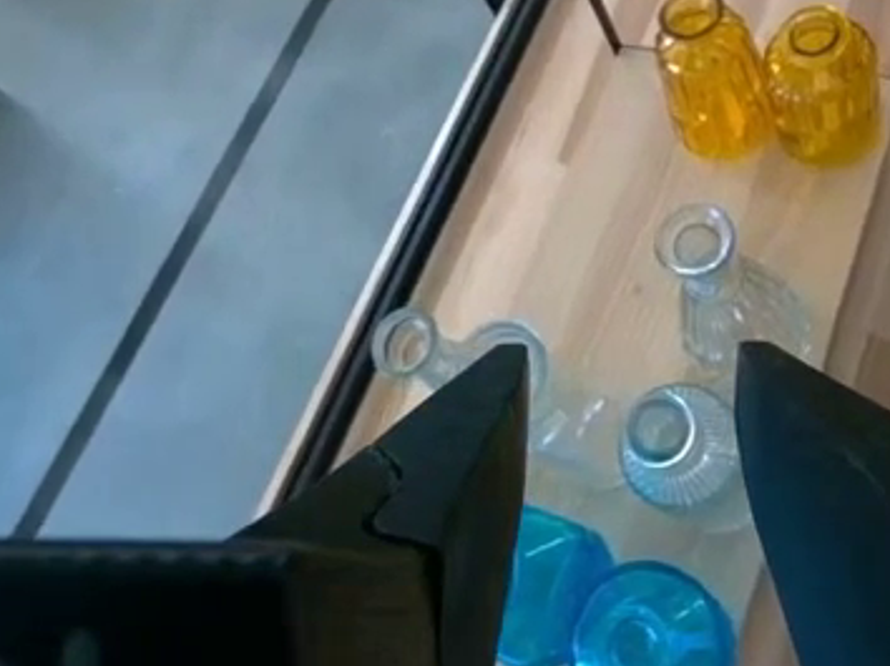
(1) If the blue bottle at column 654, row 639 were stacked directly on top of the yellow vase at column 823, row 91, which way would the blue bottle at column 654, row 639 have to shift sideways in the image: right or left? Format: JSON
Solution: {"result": "right"}
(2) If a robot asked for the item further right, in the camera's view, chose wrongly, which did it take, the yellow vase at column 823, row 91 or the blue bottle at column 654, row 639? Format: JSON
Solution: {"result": "the blue bottle"}
